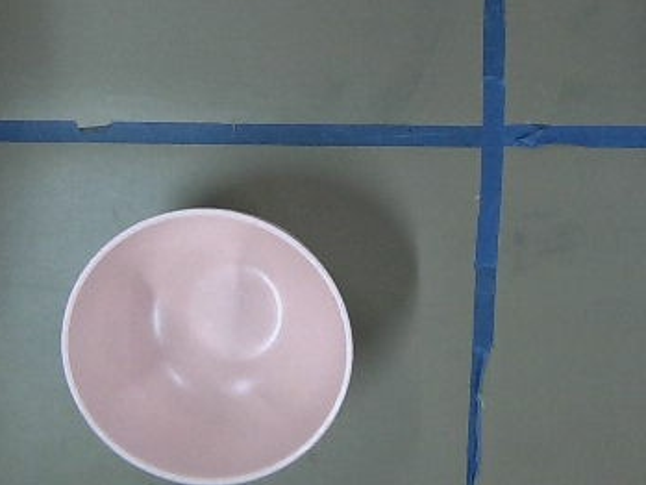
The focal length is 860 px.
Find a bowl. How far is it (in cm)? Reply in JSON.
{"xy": [208, 352], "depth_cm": 40.7}
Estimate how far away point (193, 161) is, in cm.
39.7
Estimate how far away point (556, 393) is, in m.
0.414
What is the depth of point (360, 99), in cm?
39.0
